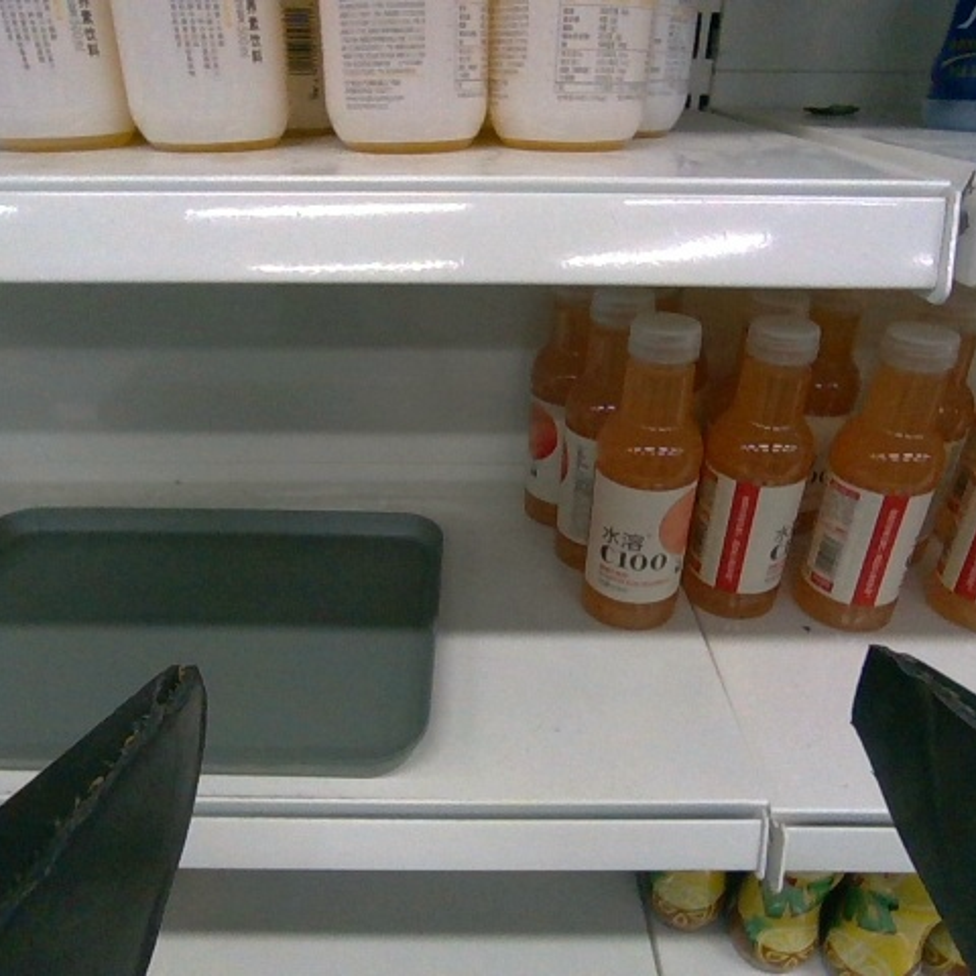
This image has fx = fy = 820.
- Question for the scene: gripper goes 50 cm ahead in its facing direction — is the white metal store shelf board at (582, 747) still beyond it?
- no
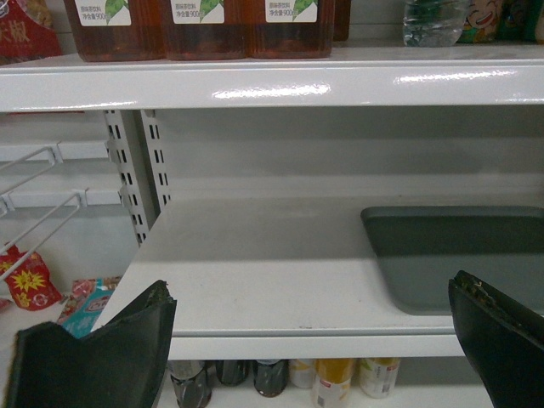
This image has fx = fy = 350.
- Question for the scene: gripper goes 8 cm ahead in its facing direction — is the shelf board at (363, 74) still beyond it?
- yes
